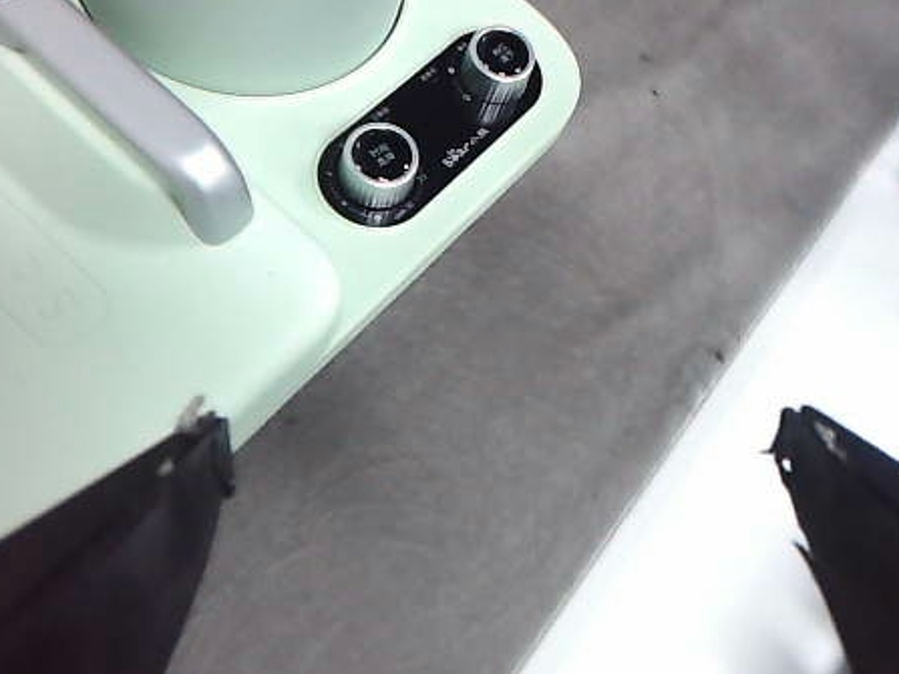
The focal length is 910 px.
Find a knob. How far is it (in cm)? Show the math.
Location: (379, 167)
Opposite edges: (379, 123), (379, 208)
Span in the image = 208 − 123 = 85 px
True span ≈ 3.7 cm
Depth = focal length × true span ÷ span in the image = 910 × 3.7 ÷ 85 = 39.6 cm
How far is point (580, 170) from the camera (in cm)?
51.0
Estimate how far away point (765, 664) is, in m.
0.42
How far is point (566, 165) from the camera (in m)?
0.51
